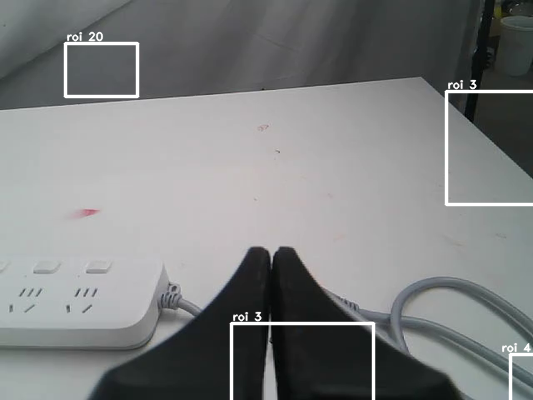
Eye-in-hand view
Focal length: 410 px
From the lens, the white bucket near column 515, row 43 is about 2489 mm away.
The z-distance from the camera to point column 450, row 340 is 291 mm.
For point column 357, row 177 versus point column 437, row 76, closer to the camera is point column 357, row 177.
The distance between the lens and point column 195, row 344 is 66 mm.
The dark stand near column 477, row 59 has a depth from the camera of 919 mm.
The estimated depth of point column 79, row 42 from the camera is 871 mm.
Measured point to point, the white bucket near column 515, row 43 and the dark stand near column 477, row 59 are 1960 mm apart.
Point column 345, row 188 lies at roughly 446 mm from the camera.
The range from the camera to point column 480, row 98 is 2289 mm.
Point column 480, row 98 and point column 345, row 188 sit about 2195 mm from each other.
